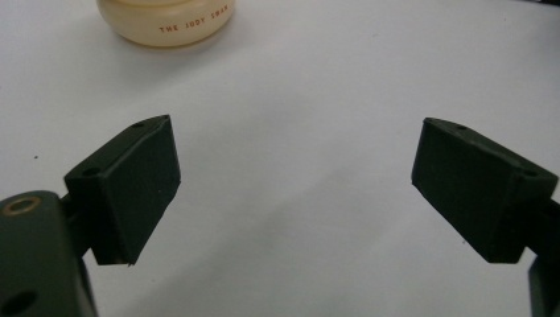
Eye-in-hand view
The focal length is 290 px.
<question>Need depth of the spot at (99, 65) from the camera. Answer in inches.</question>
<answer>Approx. 7.9 in.</answer>
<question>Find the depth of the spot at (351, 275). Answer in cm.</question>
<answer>Approx. 13.2 cm.</answer>
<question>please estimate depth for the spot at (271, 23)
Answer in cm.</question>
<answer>Approx. 23.3 cm.</answer>
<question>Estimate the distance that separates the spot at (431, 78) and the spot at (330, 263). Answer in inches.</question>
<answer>Approx. 6.0 in.</answer>
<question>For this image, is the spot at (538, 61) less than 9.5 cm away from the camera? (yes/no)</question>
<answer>No.</answer>
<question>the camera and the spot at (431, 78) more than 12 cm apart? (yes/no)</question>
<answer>Yes.</answer>
